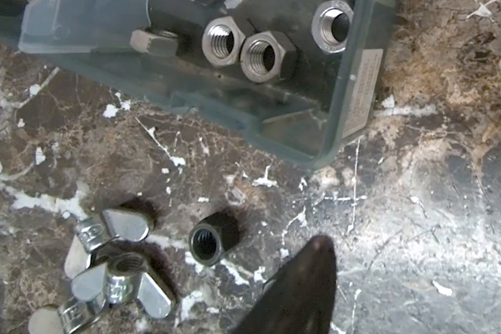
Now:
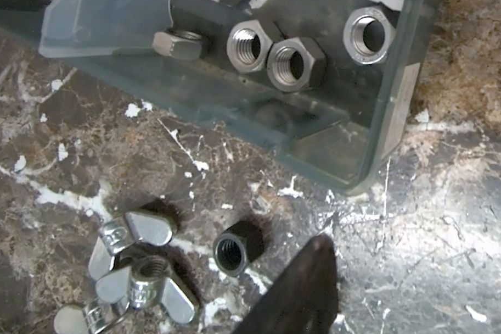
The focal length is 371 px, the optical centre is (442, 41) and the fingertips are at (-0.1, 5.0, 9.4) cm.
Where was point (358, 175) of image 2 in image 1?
[321, 148]
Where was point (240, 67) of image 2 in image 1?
[215, 61]
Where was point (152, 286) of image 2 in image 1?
[129, 281]
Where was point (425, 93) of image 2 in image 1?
[390, 80]
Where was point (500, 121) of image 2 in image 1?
[460, 103]
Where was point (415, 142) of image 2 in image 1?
[382, 126]
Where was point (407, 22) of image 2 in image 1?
[364, 6]
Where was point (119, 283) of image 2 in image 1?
[96, 280]
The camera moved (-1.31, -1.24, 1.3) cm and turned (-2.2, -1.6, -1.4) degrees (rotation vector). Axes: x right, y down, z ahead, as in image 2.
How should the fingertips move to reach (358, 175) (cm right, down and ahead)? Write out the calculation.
In image 1: (321, 148)
Lens distortion: small
With the camera's turn undone = (321, 148) rotated by (2.2, 1.6, 1.4) degrees = (331, 129)
Shift in y = 129 − 175 = -46 px
Pixels from centre = 129 − 41 = 88 px
Depth = (focal length × move down − pixels from centre × move ahead) / shift = (371 × (-1.24) − 88 × 1.3) / (-46) = (-460.04 − 114.4) / (-46) = -574.44 / (-46) = 12.5 cm
Right of the camera ≈ -2.8 cm
Down from the camera ≈ 4.2 cm
From the fingertips = (right, down, depth) − fingertips = (-2.8, 4.2, 12.5) − (-0.1, 5.0, 9.4) = (-2.7, -0.8, 3.1) cm
If I closed now, would that point be between the fingertips? no
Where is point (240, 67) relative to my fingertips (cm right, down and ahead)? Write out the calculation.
In image 1: (215, 61)
Lens distortion: small
With the camera's turn undone = (215, 61) rotated by (2.2, 1.6, 1.4) degrees = (229, 41)
Shift in y = 41 − 67 = -26 px
Pixels from centre = 41 − 41 = 0 px
Depth = (focal length × move down − pixels from centre × move ahead) / shift = (371 × (-1.24) − 0 × 1.3) / (-26) = (-460.04 − 0) / (-26) = -460.04 / (-26) = 17.7 cm
Right of the camera = (x − centre x) × depth / focal length = (240 − 442) × 17.7 / 371 = -9.6 cm
Down from the camera = (y − centre y) × depth / focal length = (67 − 41) × 17.7 / 371 = 1.2 cm
From the fingertips = (right, down, depth) − fingertips = (-9.6, 1.2, 17.7) − (-0.1, 5.0, 9.4) = (-9.5, -3.8, 8.3) cm
If I closed now, would that point be between the fingertips? no
